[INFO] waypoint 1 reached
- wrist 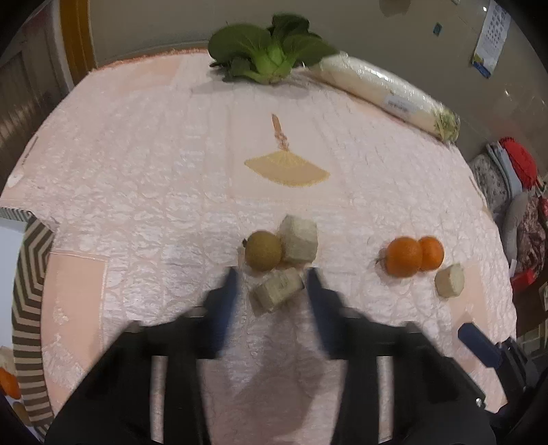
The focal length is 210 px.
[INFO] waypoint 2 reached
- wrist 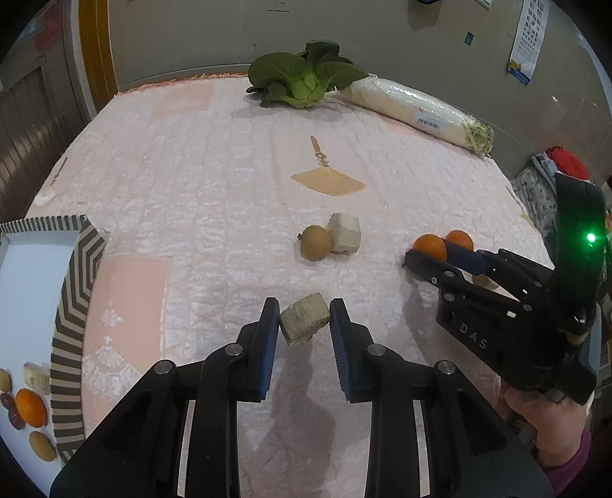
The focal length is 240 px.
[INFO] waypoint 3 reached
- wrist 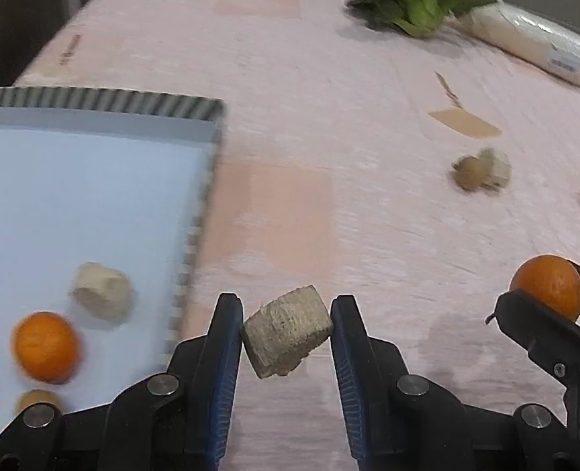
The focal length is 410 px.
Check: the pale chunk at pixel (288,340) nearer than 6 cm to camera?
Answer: No
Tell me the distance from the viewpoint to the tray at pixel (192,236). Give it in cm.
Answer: The tray at pixel (192,236) sits about 19.6 cm away.
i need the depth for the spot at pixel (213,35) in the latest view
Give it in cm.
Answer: I'd say 38.6 cm.
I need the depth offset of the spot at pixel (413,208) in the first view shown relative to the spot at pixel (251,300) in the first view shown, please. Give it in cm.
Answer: 6.5 cm, approximately.
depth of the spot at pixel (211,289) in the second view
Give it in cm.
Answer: Roughly 15.6 cm from the viewpoint.
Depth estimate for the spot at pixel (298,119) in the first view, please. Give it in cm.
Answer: It's roughly 22.4 cm from the lens.
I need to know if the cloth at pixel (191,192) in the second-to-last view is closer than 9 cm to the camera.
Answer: No
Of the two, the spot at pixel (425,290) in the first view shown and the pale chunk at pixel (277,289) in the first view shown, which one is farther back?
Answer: The more distant is the spot at pixel (425,290) in the first view shown.
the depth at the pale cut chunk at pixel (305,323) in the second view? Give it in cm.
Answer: Looks like 10.6 cm.
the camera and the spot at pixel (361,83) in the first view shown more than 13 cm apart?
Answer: Yes
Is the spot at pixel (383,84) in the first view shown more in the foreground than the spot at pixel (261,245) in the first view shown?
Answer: No
